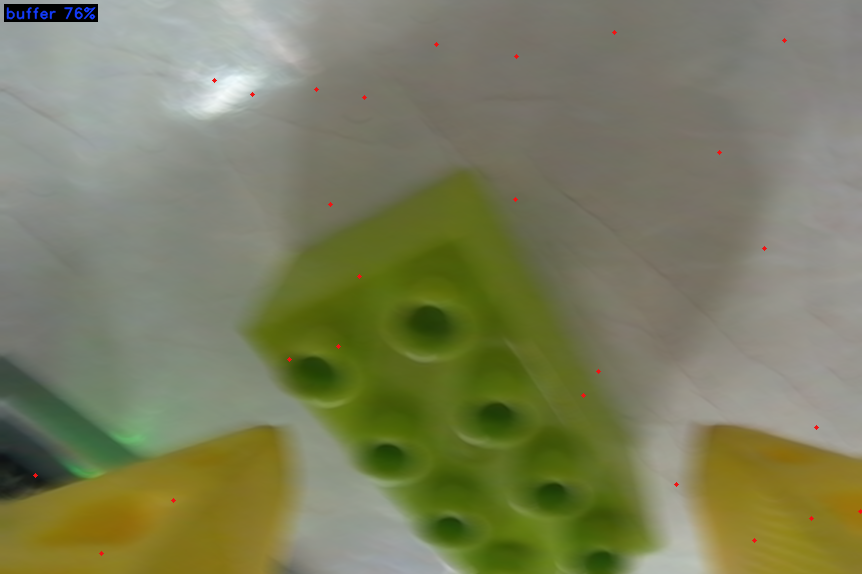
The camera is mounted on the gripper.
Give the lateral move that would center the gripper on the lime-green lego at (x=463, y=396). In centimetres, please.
0.4cm left
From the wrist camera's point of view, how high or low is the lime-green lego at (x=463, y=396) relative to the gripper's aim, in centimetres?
1.8cm up
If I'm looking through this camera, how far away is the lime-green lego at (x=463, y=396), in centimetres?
about 7.9cm
